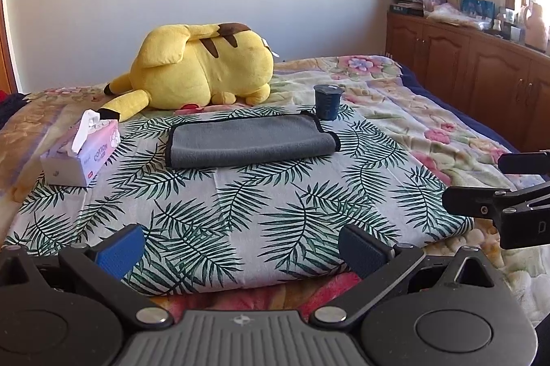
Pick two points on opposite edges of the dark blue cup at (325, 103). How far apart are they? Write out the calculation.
Actual size ≈ 5.4 cm
Endpoints: (315, 103), (340, 103)
Size in the image = 340 − 315 = 25 px
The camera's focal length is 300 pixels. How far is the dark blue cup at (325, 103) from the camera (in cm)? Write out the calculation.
Distance = focal length × actual size ÷ size in the image = 300 × 5.4 ÷ 25 = 64.8 cm
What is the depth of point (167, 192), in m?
0.419
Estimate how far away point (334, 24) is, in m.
1.703
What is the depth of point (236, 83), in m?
0.764
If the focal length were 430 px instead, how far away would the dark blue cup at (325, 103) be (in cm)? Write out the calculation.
Distance = focal length × actual size ÷ size in the image = 430 × 5.4 ÷ 25 = 92.9 cm
